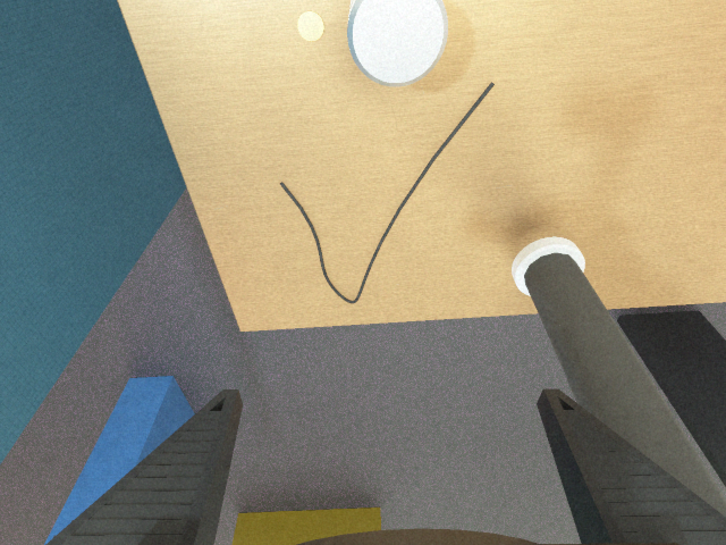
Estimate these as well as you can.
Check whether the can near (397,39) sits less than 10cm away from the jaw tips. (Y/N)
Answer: N
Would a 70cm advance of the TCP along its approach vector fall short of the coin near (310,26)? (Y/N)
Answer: N
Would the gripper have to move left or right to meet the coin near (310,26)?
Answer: Hmm, left.
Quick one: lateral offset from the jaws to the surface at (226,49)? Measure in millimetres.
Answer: I'd say 137mm to the left.
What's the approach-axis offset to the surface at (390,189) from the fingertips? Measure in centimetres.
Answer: 38.2cm or so.
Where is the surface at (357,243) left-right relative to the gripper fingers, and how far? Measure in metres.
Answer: About 0.012m to the left, I think.
